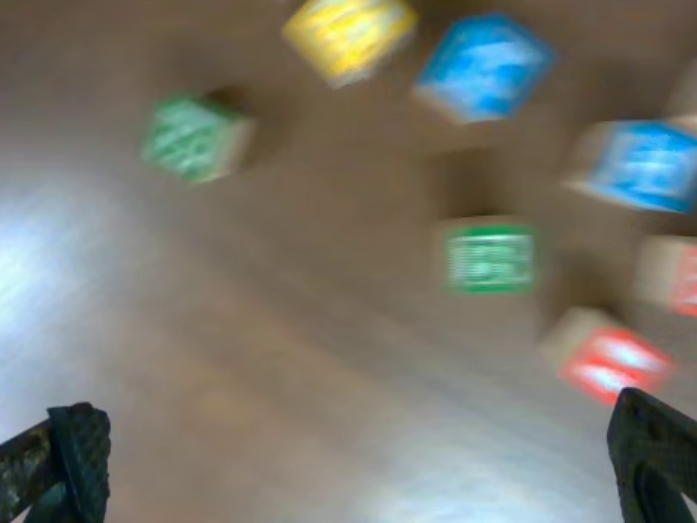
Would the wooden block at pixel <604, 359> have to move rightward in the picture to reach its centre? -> no
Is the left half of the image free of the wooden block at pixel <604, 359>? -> yes
